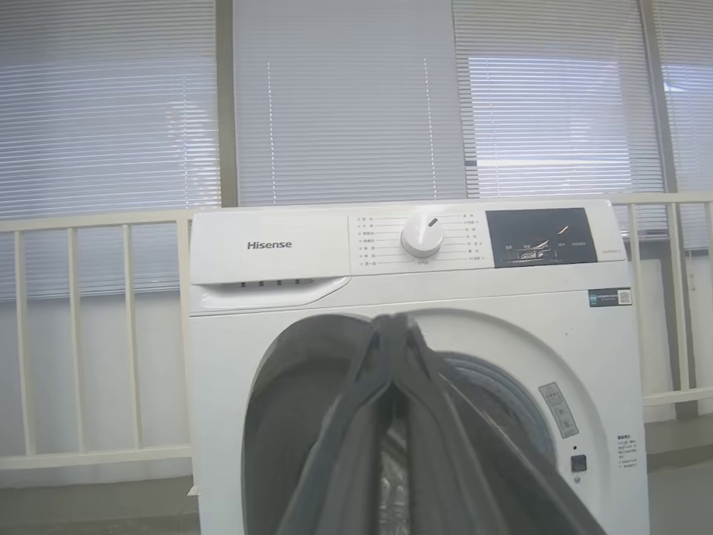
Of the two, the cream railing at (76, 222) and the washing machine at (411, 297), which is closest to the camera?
The washing machine is the nearer one.

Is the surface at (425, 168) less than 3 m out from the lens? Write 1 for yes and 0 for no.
1

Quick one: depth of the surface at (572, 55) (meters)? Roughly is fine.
I'd estimate 1.2 m.

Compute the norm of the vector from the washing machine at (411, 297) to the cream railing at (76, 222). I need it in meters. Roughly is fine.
About 1.1 m.

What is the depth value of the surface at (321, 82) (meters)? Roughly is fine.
Somewhere near 1.2 m.

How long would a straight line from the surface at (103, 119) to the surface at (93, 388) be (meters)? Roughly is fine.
About 0.8 m.

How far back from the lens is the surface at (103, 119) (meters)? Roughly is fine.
Somewhere near 1.2 m.

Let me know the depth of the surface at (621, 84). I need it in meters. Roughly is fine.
It's roughly 1.2 m from the lens.

